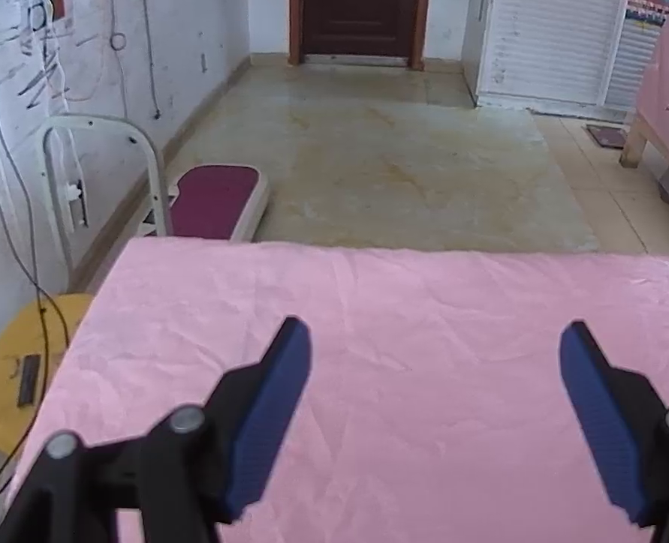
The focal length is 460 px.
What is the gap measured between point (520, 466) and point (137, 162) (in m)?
1.771

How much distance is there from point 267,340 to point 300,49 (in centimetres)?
292.0

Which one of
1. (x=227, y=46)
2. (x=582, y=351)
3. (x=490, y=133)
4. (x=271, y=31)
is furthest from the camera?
(x=271, y=31)

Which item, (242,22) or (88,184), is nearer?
(88,184)

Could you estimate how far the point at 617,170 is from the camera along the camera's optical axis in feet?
6.060

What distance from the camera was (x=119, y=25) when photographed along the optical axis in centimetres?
132.8

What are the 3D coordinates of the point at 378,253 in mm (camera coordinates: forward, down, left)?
(345, -13, -33)

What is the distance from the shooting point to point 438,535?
195 millimetres

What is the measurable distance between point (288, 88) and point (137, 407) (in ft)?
8.387

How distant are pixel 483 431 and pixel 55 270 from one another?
4.403 feet

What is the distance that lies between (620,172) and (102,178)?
7.170 feet

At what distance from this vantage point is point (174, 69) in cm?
184.5

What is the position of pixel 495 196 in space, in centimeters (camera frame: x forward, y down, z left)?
(171.8, -29.4, -62.9)

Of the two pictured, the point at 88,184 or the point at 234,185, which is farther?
the point at 234,185

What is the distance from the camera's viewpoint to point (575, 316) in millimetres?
286

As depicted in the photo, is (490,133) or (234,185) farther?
(490,133)

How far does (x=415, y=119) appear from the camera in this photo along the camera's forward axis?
2229 mm

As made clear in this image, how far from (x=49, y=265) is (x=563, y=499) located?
4.531ft

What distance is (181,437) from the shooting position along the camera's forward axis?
76 millimetres

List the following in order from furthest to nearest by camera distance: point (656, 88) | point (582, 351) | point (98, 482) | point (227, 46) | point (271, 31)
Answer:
1. point (271, 31)
2. point (227, 46)
3. point (656, 88)
4. point (582, 351)
5. point (98, 482)

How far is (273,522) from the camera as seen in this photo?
0.668ft

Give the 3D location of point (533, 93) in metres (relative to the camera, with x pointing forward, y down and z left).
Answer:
(2.273, -0.995, -1.089)

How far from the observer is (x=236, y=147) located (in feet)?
6.689
